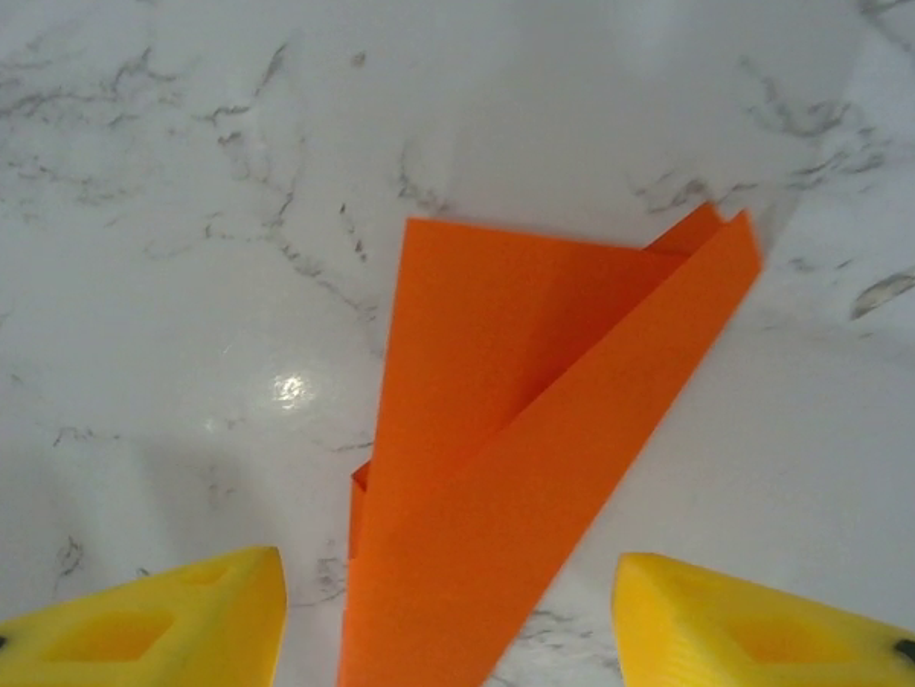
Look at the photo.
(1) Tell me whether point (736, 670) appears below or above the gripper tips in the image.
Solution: below
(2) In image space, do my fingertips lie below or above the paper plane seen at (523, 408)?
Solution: below
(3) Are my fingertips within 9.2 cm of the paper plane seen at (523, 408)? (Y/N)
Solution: Y
